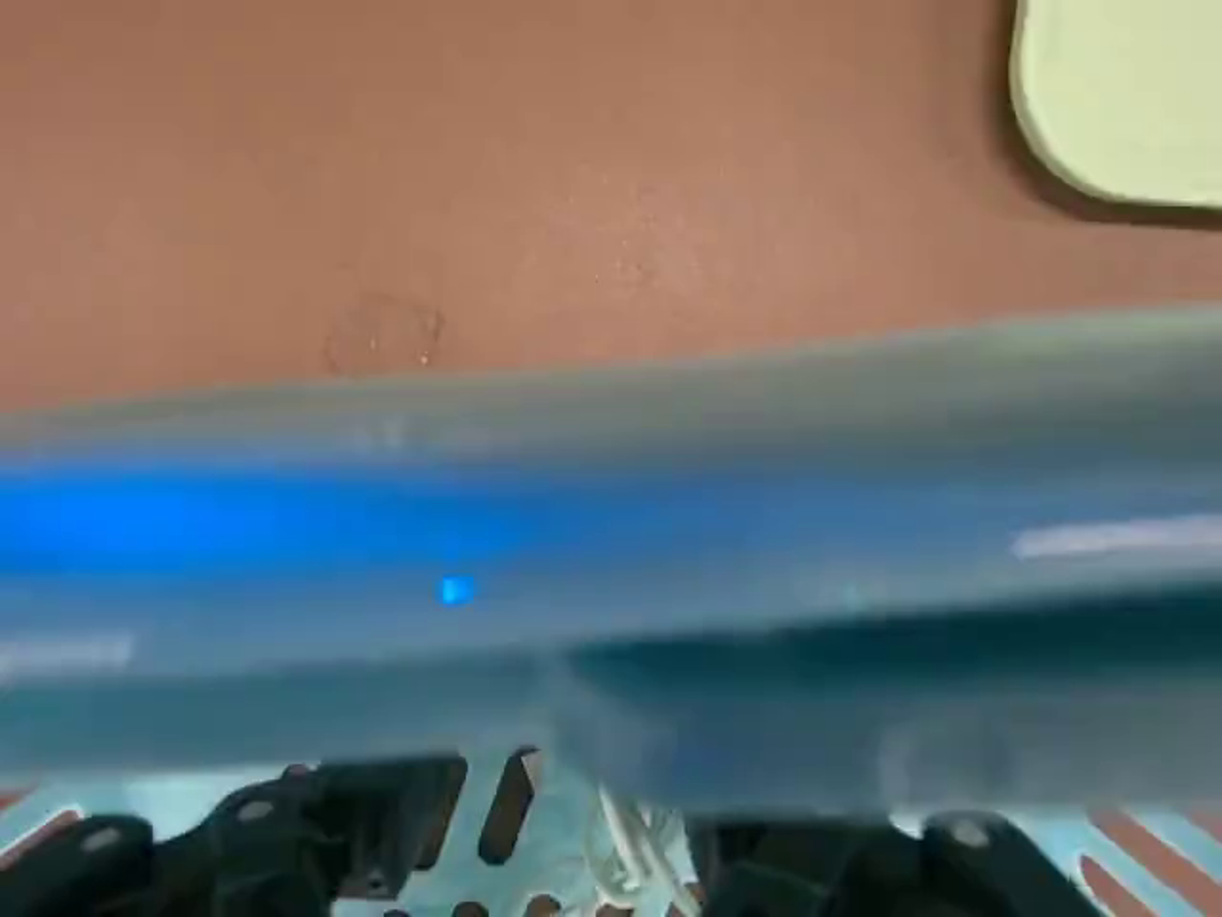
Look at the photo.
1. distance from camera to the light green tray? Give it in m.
Seen from the camera, the light green tray lies at a depth of 0.192 m.
